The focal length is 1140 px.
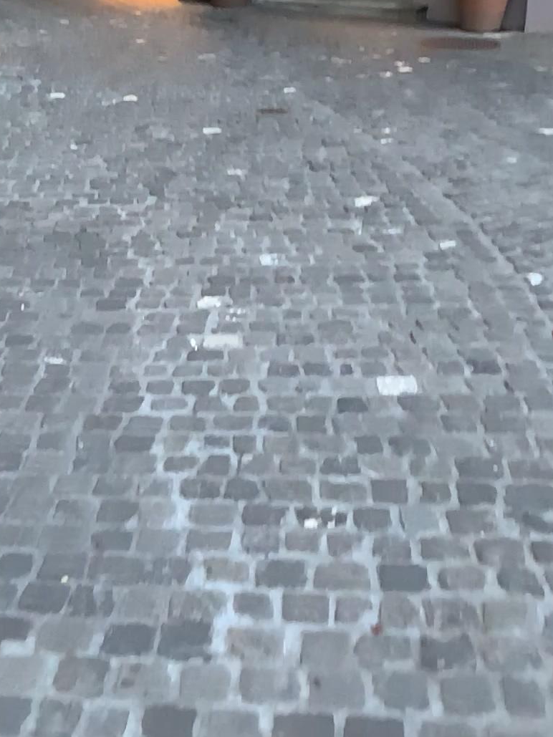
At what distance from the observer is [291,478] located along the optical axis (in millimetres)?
2604

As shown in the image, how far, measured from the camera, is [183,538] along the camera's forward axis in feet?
7.77

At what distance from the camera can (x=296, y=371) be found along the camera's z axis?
315cm

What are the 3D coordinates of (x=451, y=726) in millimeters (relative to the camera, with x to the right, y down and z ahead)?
(275, 559, 1868)

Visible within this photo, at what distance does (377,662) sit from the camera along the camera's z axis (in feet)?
6.62

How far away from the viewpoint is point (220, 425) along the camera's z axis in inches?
112

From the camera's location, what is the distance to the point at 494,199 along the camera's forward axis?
481 cm

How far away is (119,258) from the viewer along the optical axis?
13.1 ft

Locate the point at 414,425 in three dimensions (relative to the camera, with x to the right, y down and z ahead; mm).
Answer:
(339, 138, 2849)

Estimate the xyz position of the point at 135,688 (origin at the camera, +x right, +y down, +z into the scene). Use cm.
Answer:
(-23, 53, 194)

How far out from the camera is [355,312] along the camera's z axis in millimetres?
3561

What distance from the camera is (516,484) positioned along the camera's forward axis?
8.47 ft
